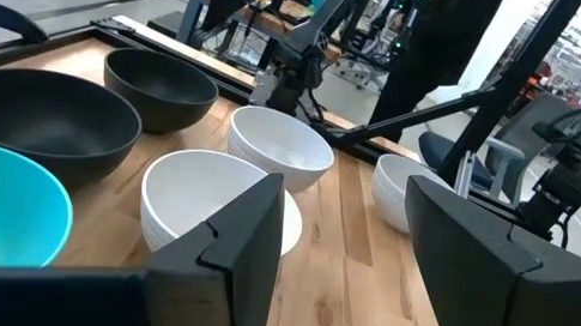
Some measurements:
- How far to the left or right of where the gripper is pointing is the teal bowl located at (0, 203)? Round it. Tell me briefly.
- Should be 0.25 m left.
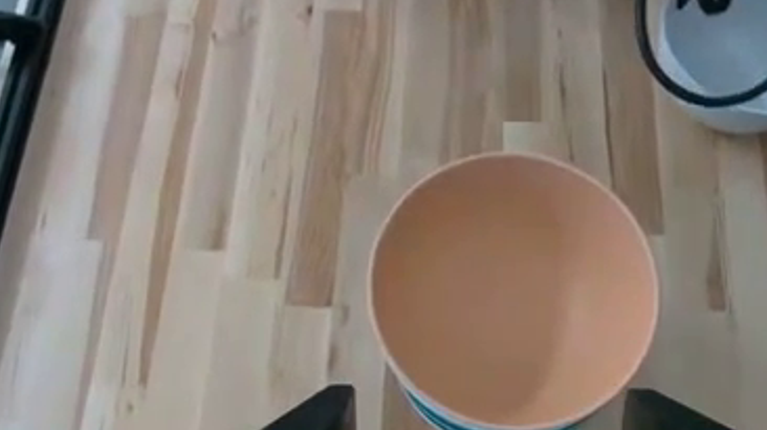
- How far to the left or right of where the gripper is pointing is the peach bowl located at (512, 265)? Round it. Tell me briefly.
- Should be 0.03 m right.
